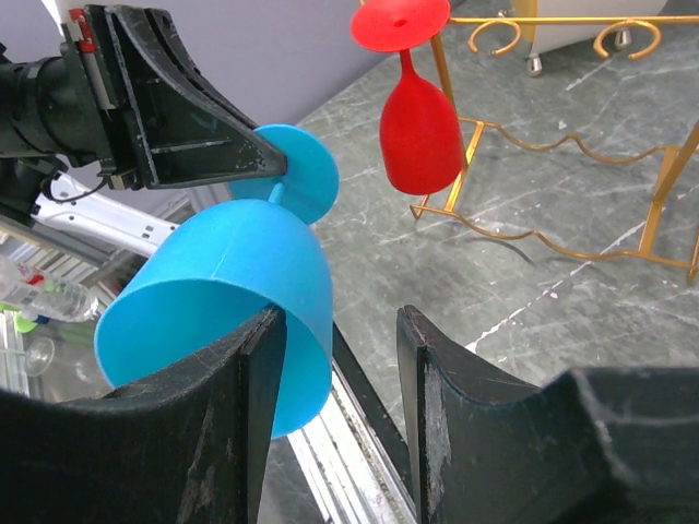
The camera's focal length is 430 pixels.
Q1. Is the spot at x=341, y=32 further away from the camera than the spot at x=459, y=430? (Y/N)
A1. Y

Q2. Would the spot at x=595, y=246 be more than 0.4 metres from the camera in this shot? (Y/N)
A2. Y

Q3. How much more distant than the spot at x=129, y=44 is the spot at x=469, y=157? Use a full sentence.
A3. The extra depth of the spot at x=469, y=157 over the spot at x=129, y=44 is 0.361 metres.

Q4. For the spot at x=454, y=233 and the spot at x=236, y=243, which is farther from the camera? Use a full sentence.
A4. Looking at the spot at x=454, y=233 and the spot at x=236, y=243, the one further back is the spot at x=454, y=233.

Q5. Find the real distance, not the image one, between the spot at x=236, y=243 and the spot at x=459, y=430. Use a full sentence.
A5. The real-world distance between the spot at x=236, y=243 and the spot at x=459, y=430 is approximately 0.111 metres.

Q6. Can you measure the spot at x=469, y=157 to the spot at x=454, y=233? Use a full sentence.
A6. From the spot at x=469, y=157 to the spot at x=454, y=233 it is 0.105 metres.

